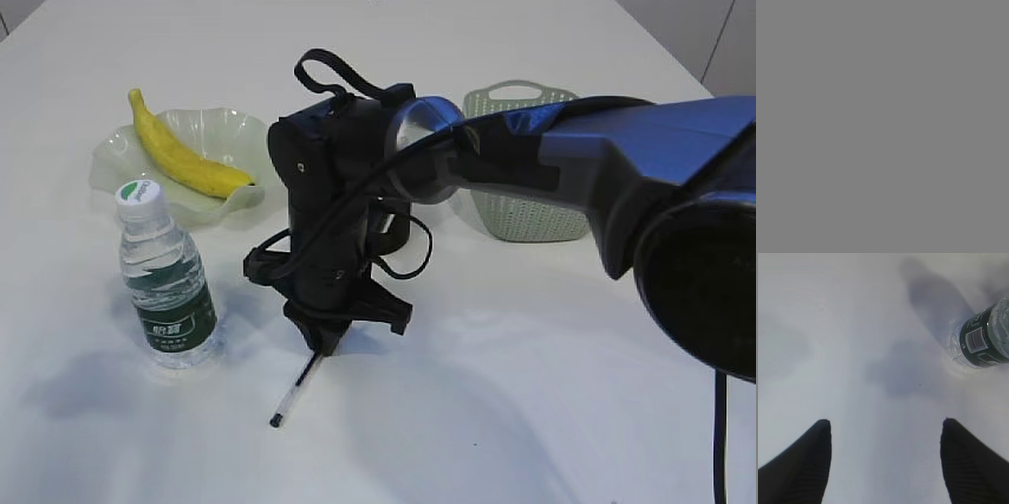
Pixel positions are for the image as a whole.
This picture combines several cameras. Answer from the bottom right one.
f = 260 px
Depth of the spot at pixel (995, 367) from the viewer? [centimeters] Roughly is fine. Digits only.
31
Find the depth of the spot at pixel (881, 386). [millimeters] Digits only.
281
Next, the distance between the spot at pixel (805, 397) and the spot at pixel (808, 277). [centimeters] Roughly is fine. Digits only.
13
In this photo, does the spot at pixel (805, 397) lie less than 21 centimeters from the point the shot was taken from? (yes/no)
No
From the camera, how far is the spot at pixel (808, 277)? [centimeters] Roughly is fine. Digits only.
27
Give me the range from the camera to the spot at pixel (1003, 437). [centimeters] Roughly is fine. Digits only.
31
